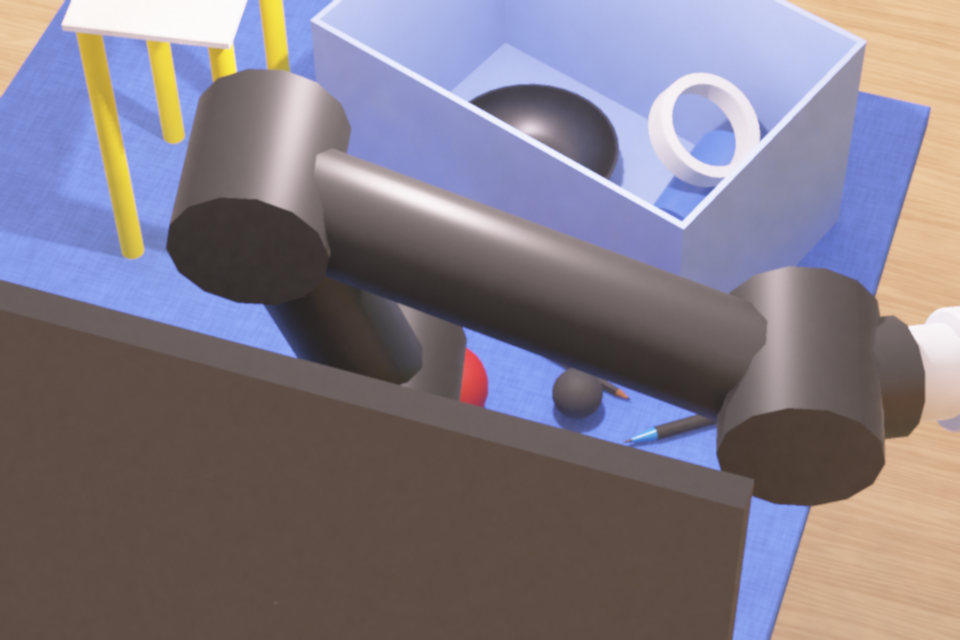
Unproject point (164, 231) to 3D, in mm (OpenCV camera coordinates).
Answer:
(-283, -79, 2059)

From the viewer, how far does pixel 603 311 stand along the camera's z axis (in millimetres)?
1483

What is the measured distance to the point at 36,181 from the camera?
2.10 m

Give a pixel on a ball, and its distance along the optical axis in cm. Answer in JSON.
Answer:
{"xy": [577, 394], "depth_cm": 188.7}

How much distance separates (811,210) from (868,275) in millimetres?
84

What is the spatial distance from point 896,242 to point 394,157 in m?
1.28

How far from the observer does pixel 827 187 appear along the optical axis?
6.518ft

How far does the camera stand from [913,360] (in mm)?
1497

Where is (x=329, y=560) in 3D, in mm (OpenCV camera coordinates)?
(-90, 144, 1374)

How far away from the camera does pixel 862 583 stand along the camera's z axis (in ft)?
8.98

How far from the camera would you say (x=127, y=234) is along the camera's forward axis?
2013 millimetres

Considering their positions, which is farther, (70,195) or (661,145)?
(70,195)

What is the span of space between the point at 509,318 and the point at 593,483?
0.29 meters

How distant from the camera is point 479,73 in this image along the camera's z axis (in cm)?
217.5

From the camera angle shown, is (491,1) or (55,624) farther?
(491,1)

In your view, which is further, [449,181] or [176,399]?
[449,181]

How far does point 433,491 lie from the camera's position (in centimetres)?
127.9

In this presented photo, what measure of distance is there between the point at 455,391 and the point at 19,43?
1835 mm
